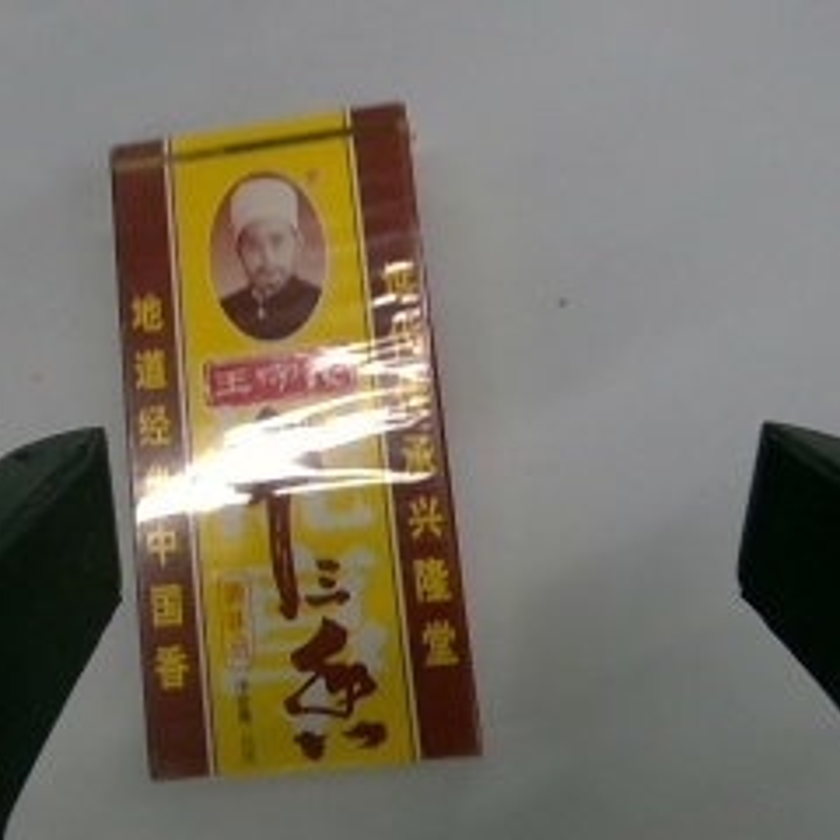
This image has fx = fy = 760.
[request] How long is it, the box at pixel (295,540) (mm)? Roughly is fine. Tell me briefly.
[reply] 118 mm, roughly.
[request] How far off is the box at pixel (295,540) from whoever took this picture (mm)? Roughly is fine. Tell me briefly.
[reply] 136 mm.
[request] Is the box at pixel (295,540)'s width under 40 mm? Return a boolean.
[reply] false
